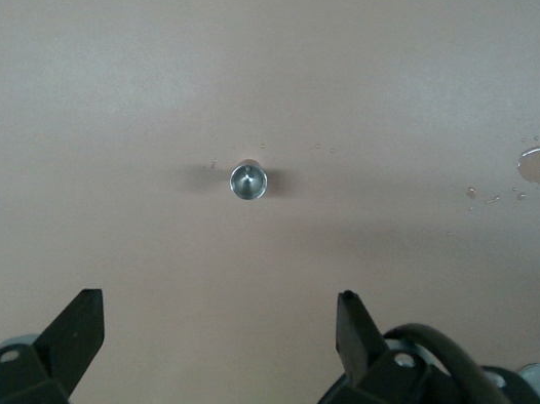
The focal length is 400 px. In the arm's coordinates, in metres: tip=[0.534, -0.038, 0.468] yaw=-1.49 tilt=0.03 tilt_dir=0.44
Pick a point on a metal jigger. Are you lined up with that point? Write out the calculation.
Metal jigger: pixel (248, 180)
Where the gripper would land: (241, 186)
Offset right in the picture ≈ 0.011 m
Offset up in the picture ≈ 0.008 m
Picture right, in the arm's axes = (cos(yaw), sin(yaw)) = (cos(-1.49), sin(-1.49)) = (0.081, -0.997)
Picture up, in the arm's axes = (-sin(yaw), cos(yaw)) = (0.997, 0.081)
Move = offset right × picture right + offset up × picture up = 0.011 × (0.081, -0.997) + 0.008 × (0.997, 0.081) = (0.009, -0.010) m
Goal = tip + move = (0.534, -0.038) + (0.009, -0.010) = (0.543, -0.048) m
Length of the move = √(0.009² + (-0.010)²) = 0.013 m
Lined up (within 0.02 m)? 0.013 < 0.02, so yes
